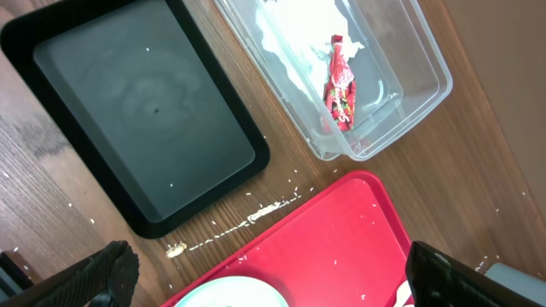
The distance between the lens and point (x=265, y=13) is 36 centimetres.
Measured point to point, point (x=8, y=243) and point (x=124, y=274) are 34 centimetres apart.
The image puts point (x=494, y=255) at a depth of 54 centimetres.
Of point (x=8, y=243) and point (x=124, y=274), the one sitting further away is point (x=8, y=243).
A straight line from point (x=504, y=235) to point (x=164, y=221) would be 63 centimetres long.
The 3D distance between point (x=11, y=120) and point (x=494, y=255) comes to 79 centimetres.
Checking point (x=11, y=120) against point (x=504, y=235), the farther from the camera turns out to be point (x=504, y=235).
